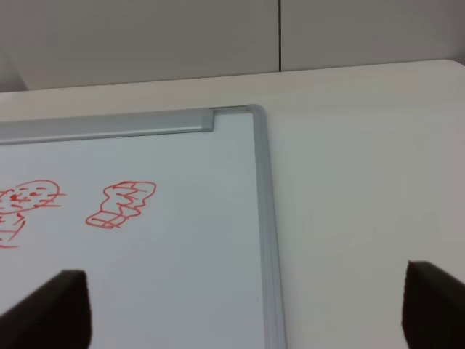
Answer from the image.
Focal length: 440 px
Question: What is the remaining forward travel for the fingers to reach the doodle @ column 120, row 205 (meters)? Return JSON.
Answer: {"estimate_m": 0.354}

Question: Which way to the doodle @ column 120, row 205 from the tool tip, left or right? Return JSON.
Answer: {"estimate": "left"}

